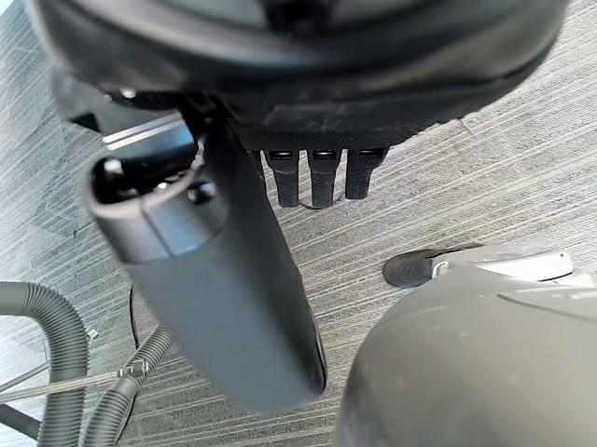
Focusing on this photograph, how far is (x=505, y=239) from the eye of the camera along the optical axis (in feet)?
1.786

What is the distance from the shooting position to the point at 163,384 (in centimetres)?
83.5

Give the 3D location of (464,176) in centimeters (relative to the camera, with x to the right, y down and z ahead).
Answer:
(33.6, -10.5, 57.8)

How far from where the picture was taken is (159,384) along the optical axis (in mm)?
842

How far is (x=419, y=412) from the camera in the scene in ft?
0.321

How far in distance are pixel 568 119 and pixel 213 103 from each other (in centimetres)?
72.4

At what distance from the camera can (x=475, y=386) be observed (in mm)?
98

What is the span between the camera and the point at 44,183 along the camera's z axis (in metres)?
1.176

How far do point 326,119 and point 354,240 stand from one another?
60.3 cm

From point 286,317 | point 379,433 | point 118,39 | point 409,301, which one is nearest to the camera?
point 118,39

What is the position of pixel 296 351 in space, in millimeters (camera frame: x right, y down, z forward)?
(-1, 33, 75)

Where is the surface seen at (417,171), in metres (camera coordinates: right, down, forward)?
(0.252, -0.121, 0.610)

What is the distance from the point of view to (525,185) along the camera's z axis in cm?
53.9

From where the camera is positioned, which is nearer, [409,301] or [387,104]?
[387,104]

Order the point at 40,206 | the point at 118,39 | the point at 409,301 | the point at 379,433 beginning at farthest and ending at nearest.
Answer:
the point at 40,206
the point at 409,301
the point at 379,433
the point at 118,39

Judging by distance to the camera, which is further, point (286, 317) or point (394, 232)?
point (394, 232)

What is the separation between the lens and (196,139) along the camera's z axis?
5.4cm

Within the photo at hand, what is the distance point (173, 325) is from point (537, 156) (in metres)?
0.696

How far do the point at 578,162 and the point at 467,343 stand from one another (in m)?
0.618

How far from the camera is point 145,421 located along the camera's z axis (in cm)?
84.8

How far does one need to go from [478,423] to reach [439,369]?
2.2cm

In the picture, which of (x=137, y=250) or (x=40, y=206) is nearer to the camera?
(x=137, y=250)

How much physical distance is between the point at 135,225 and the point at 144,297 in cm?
1.8
